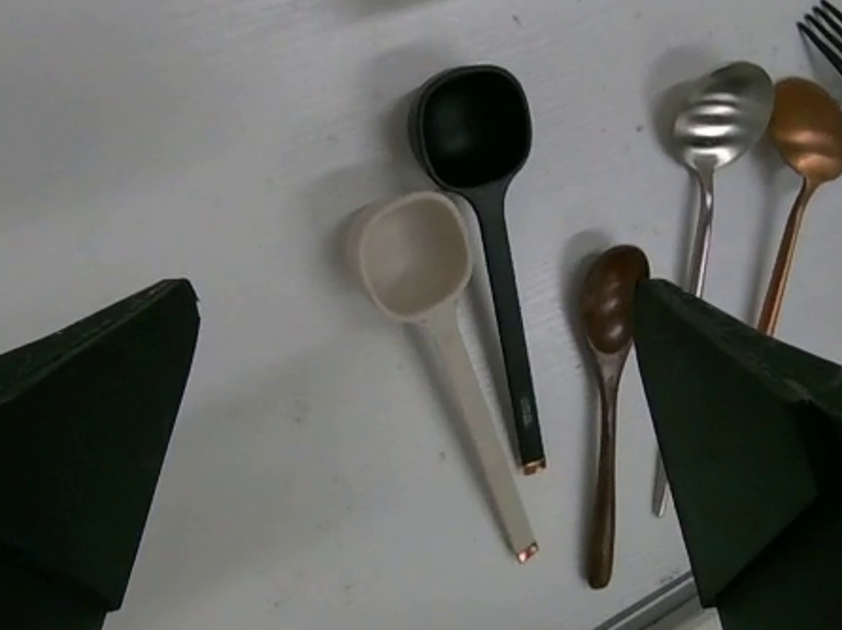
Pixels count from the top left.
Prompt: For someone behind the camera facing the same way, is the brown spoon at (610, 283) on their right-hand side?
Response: Yes

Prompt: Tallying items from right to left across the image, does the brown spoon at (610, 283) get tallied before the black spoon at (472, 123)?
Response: Yes

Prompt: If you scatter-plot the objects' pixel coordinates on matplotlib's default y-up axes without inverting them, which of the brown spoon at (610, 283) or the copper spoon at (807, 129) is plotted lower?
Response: The copper spoon

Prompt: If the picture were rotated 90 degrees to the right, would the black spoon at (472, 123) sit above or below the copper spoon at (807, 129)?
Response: Above

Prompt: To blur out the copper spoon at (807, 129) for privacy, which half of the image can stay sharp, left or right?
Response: Left

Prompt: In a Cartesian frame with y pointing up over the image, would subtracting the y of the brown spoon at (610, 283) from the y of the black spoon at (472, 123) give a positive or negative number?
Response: Positive

